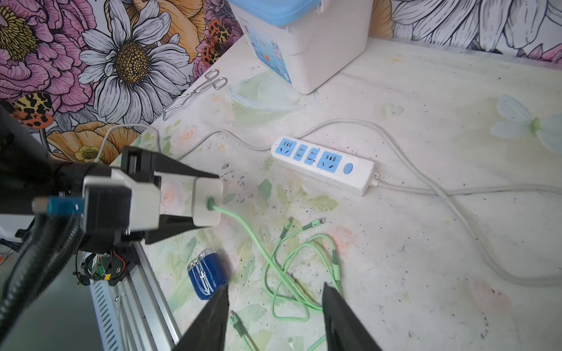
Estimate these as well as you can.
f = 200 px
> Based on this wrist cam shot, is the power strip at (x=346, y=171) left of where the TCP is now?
no
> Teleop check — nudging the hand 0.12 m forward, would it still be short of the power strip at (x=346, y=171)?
yes
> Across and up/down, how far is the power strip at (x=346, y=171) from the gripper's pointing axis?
0.115 m to the right, 0.041 m down
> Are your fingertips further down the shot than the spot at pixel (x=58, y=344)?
no
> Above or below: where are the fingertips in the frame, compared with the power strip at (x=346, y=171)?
below
